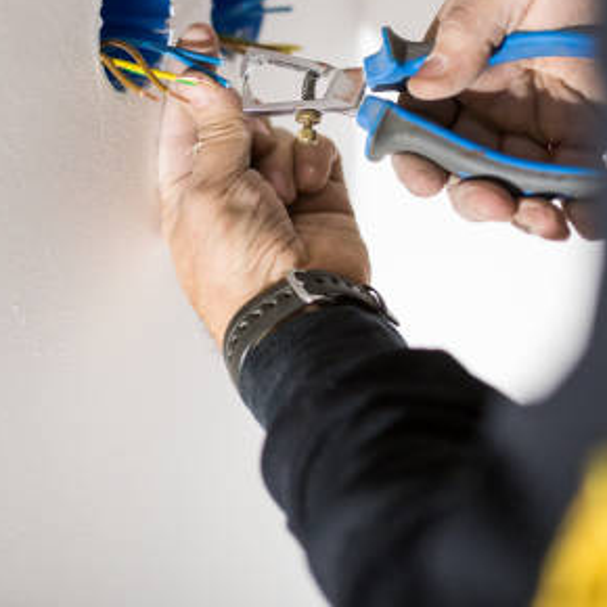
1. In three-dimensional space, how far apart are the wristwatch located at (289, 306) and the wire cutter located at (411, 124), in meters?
0.099
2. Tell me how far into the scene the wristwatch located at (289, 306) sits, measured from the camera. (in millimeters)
463
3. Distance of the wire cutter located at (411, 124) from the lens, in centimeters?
50.1
